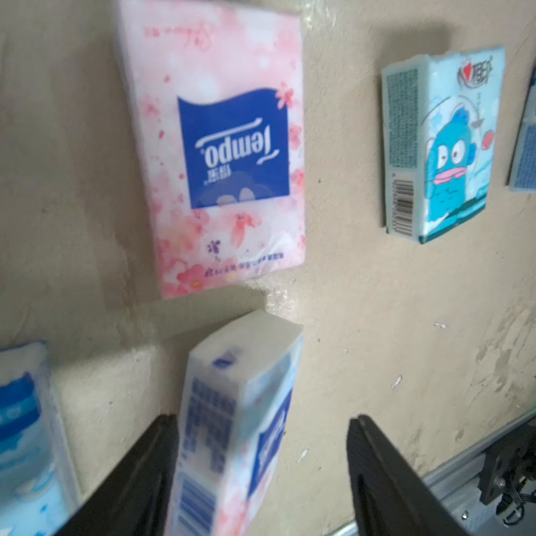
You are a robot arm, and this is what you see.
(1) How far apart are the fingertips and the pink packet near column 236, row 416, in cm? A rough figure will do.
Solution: 1 cm
